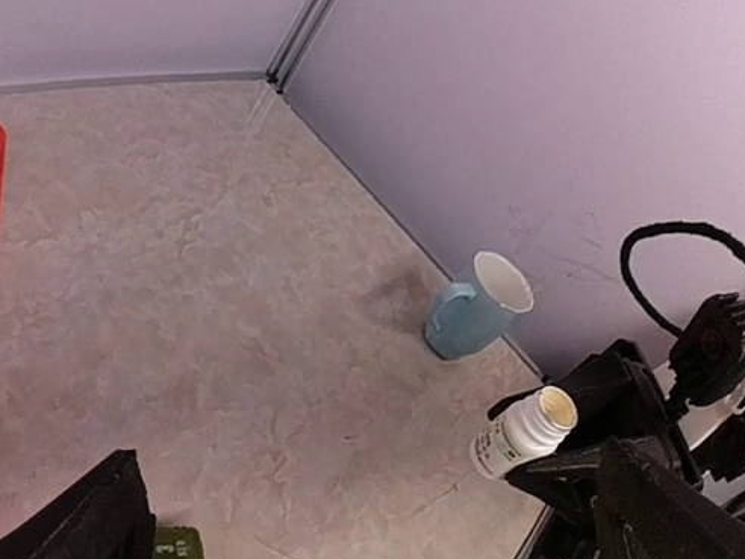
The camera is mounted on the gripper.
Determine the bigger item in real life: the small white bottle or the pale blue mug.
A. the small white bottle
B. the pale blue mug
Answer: B. the pale blue mug
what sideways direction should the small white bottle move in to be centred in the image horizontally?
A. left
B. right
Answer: A. left
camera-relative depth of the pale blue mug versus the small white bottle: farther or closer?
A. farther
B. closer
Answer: A. farther
